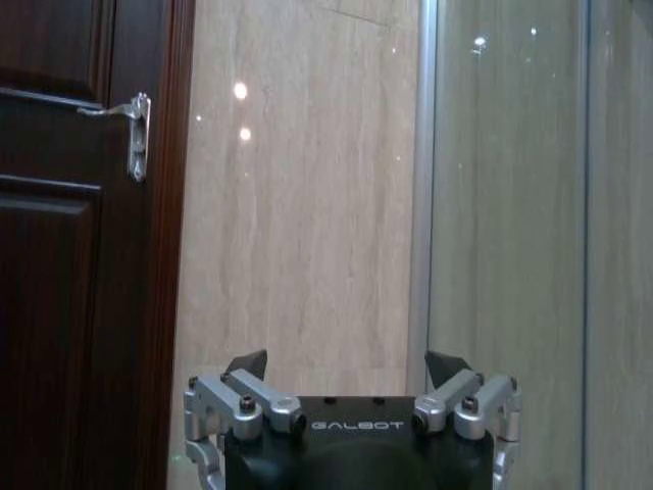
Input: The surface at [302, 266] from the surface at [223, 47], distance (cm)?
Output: 38.9 cm
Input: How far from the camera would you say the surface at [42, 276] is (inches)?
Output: 28.0 in
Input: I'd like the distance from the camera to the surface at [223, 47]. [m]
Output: 0.712 m
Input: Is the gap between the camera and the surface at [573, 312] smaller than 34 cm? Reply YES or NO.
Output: NO
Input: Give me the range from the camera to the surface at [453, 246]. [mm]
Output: 702 mm
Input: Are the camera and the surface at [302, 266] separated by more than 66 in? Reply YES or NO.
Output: NO
